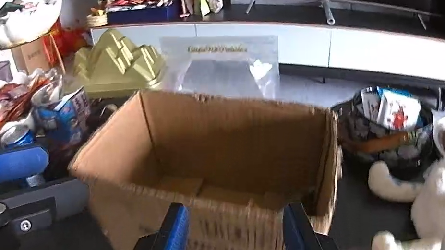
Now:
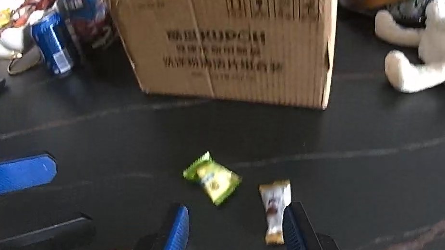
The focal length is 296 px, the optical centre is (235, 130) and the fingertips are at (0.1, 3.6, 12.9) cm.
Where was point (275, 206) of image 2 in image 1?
out of view
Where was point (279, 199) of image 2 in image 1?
out of view
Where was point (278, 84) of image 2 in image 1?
out of view
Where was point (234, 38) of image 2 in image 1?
[210, 248]
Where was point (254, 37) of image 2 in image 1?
out of view
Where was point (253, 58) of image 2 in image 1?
out of view
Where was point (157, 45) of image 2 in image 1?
[128, 229]
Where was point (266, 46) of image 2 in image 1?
out of view
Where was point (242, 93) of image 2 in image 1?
out of view
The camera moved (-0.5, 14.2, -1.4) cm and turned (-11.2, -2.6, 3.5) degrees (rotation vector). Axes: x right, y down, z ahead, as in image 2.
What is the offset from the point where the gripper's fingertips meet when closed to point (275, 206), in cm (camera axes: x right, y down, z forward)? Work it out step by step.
In image 1: out of view, so can't triangulate
Depth ≈ 23.0 cm
Right of the camera ≈ 3.2 cm
Down from the camera ≈ 6.1 cm
From the fingertips = (right, down, depth) − fingertips = (3.2, 6.1, 23.0) − (0.1, 3.6, 12.9) = (3.1, 2.5, 10.1) cm
Would the fingertips close on that exact spot? no
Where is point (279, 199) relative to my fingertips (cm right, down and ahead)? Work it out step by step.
In image 1: out of view, so can't triangulate
Depth ≈ 23.3 cm
Right of the camera ≈ 3.6 cm
Down from the camera ≈ 5.6 cm
From the fingertips = (right, down, depth) − fingertips = (3.6, 5.6, 23.3) − (0.1, 3.6, 12.9) = (3.5, 2.0, 10.4) cm
Would the fingertips close on that exact spot? no
